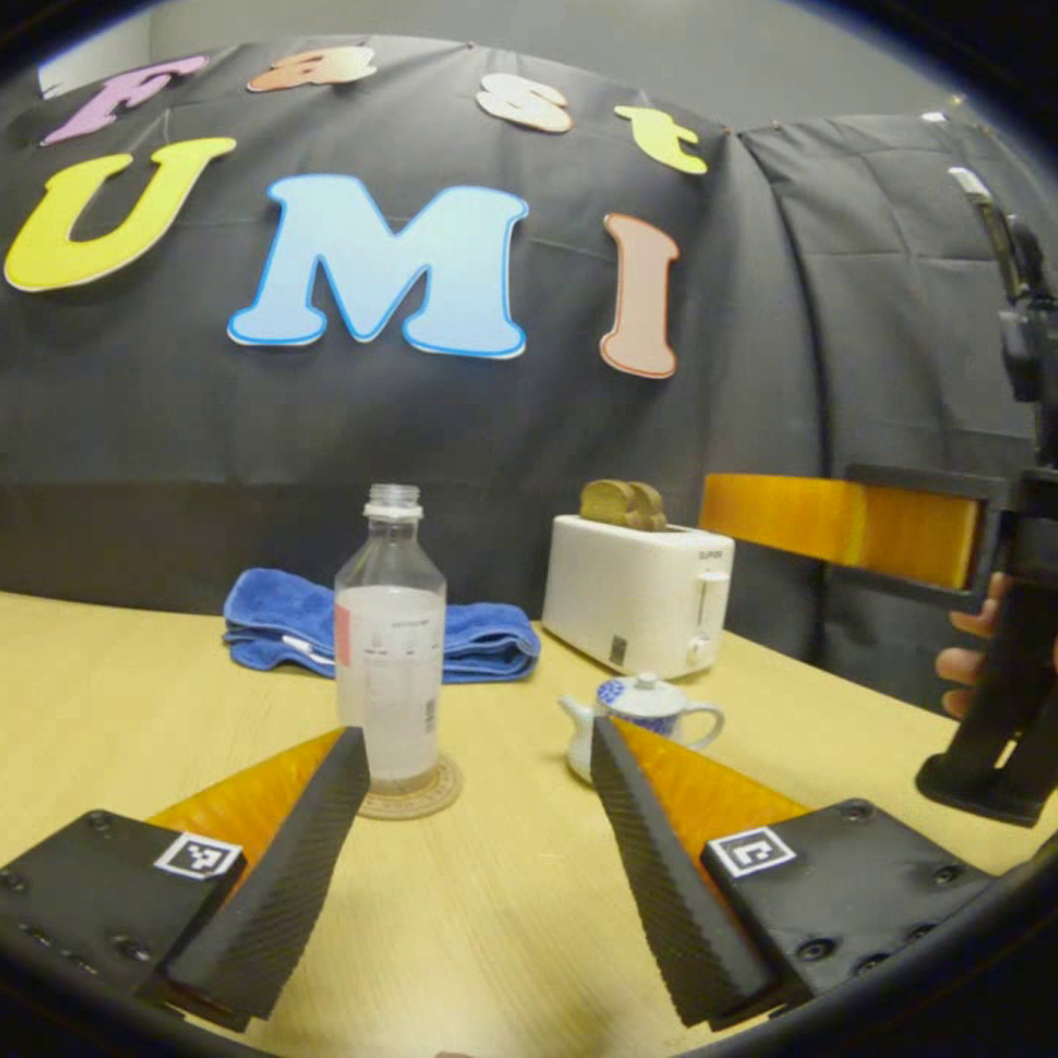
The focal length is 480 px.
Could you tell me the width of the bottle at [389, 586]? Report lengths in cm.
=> About 5.8 cm
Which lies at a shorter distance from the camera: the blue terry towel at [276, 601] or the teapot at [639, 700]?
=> The teapot
